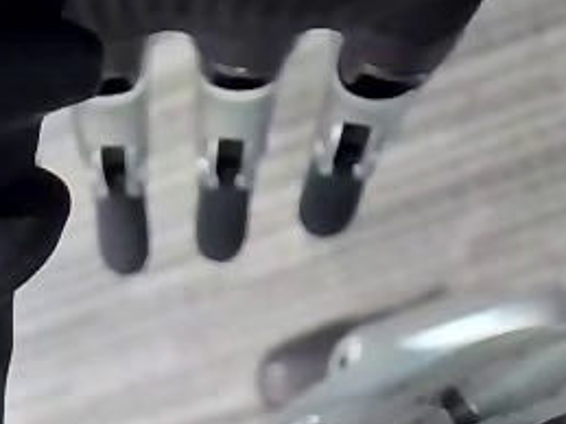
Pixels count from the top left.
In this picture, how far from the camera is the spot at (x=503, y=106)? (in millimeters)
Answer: 641 millimeters
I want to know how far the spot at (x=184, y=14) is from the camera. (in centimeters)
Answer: 10 centimeters
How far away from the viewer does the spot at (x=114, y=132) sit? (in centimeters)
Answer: 15 centimeters
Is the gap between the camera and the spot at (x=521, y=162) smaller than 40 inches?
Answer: yes
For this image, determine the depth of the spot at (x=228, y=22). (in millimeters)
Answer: 104 millimeters
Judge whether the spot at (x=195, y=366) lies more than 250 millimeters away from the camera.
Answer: yes
